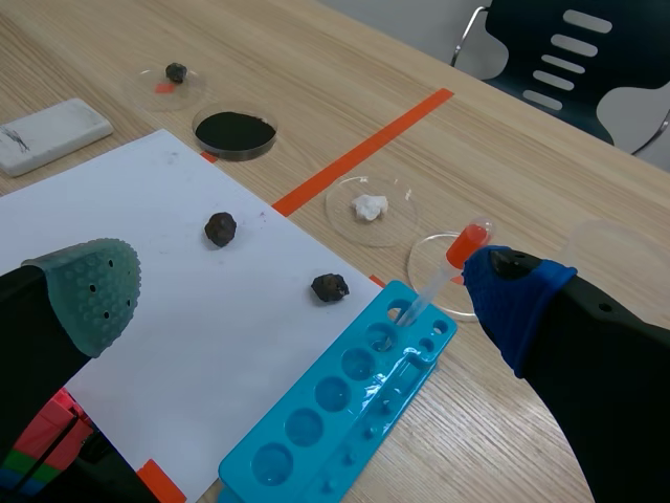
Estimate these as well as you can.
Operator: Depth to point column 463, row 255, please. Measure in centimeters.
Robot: About 18.5 cm
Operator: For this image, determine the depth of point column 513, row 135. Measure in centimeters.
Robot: About 51.0 cm
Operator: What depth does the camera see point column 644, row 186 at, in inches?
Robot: About 18.9 in
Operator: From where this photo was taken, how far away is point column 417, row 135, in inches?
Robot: About 19.0 in
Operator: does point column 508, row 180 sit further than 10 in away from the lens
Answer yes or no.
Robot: Yes
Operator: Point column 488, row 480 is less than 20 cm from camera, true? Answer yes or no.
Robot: No
